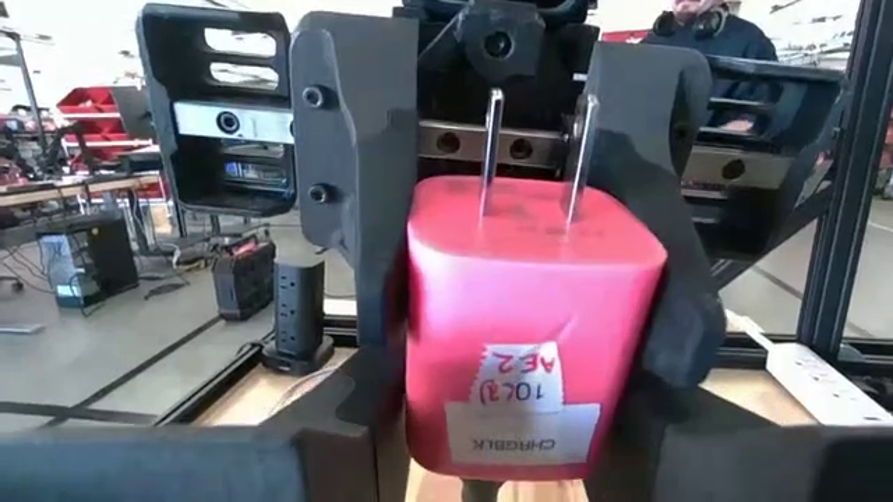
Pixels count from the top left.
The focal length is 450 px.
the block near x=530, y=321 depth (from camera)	61 millimetres
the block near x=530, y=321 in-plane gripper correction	1 millimetre to the right, then 26 millimetres up
